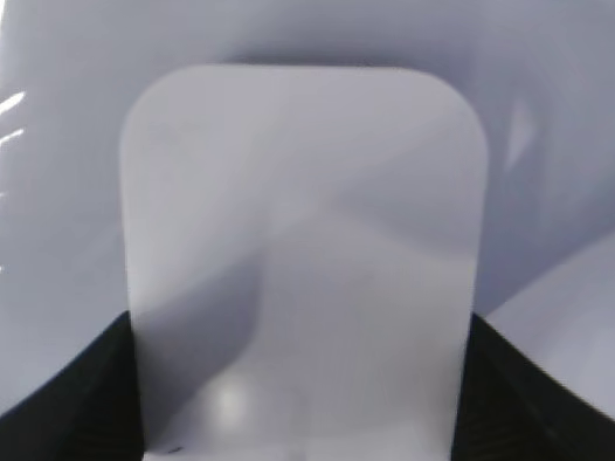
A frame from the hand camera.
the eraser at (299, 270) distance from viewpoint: 98 millimeters.
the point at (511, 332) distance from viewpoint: 141 millimeters.
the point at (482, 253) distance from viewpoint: 132 millimeters.
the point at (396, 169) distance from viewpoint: 94 millimeters.
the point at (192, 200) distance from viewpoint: 94 millimeters.
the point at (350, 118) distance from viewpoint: 92 millimeters.
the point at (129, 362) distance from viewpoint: 99 millimeters.
